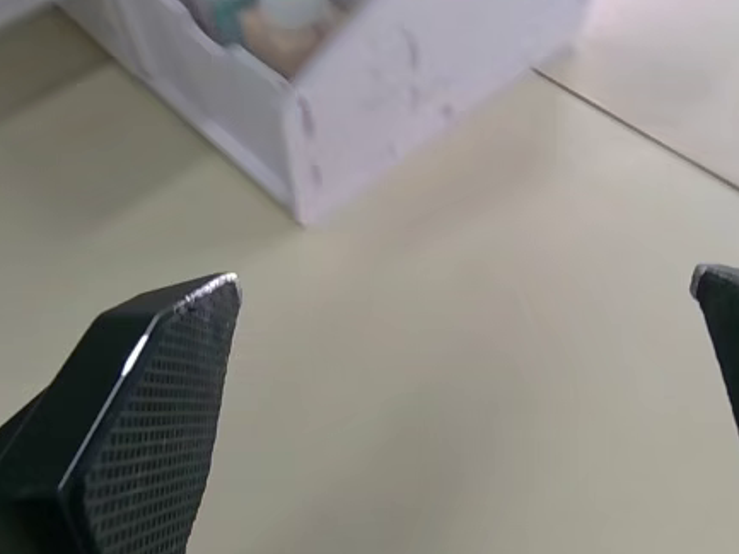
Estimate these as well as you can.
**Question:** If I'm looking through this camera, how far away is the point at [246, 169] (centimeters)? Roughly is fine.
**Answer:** 30 cm

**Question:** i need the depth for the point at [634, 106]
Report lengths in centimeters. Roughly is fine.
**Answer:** 33 cm

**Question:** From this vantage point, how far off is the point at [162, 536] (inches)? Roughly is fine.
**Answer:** 3 in

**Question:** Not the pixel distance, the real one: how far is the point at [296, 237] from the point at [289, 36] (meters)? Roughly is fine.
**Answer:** 0.08 m

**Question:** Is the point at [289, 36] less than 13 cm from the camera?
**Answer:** No

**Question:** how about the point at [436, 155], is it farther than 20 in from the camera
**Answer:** No

